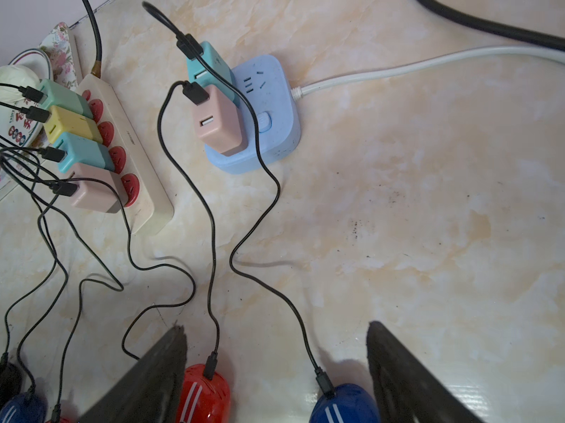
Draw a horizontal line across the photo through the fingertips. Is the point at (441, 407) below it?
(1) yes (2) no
1
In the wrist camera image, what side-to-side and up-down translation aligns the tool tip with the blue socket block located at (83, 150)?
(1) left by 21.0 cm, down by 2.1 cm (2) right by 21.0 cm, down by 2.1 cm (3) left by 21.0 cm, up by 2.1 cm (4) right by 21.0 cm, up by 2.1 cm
3
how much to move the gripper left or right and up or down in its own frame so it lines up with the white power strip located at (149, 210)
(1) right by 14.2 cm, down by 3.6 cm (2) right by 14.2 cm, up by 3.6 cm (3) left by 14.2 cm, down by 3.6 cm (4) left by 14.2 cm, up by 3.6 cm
3
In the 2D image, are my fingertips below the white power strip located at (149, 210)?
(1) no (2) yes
2
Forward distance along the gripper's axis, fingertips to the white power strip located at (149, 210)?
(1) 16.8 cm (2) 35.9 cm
1
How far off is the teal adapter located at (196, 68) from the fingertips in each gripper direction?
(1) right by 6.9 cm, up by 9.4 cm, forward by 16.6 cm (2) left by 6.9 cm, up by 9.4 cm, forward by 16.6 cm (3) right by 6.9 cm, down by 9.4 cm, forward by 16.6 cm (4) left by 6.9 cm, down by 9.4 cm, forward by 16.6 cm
2
